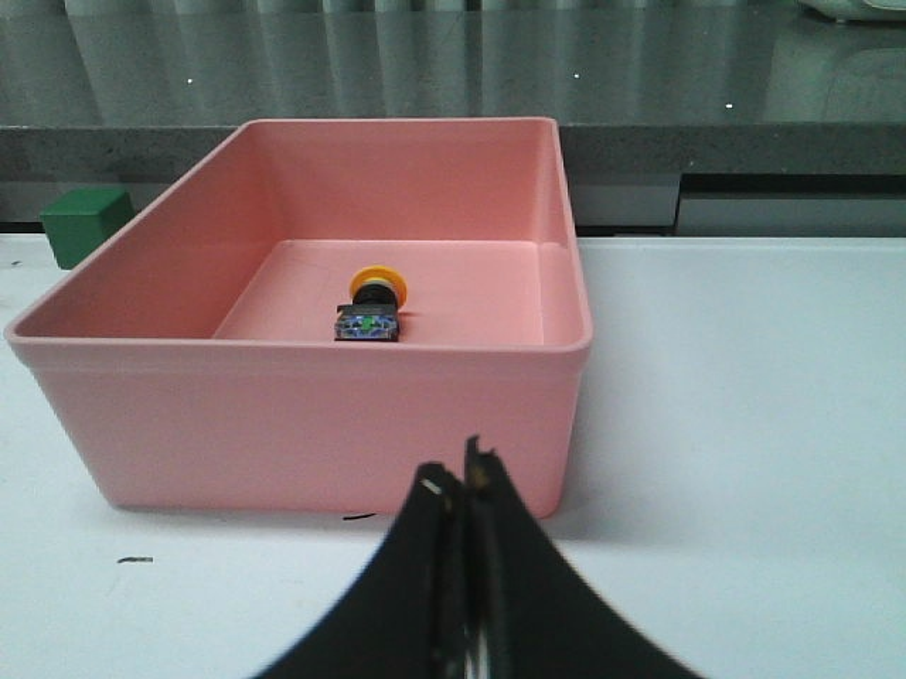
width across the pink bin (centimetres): 23.7
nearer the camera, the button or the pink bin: pink bin
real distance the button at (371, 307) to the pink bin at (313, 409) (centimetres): 14.7
